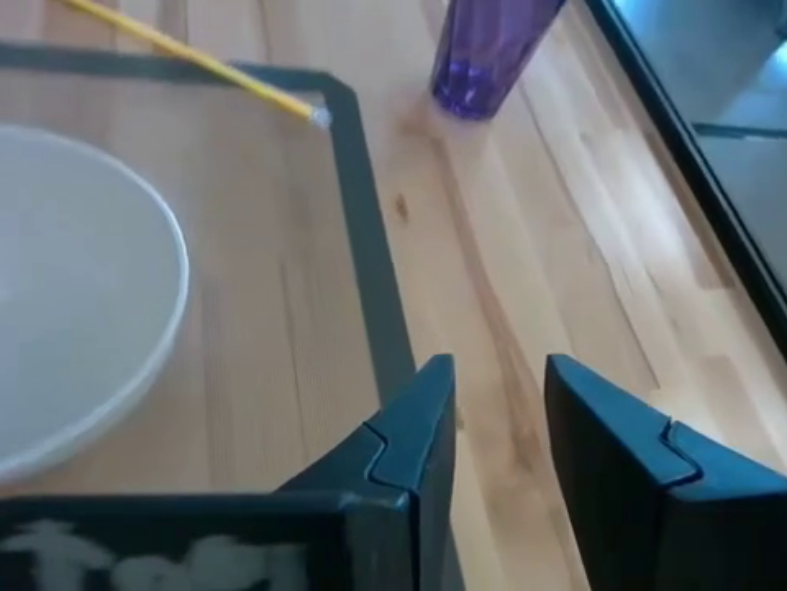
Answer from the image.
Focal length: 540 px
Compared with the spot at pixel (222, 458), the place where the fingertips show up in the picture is higher.
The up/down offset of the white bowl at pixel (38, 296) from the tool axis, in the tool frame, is 3.7 centimetres down.
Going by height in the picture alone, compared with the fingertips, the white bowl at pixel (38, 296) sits higher.
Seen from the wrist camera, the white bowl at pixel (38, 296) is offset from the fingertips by 21.9 centimetres to the left.
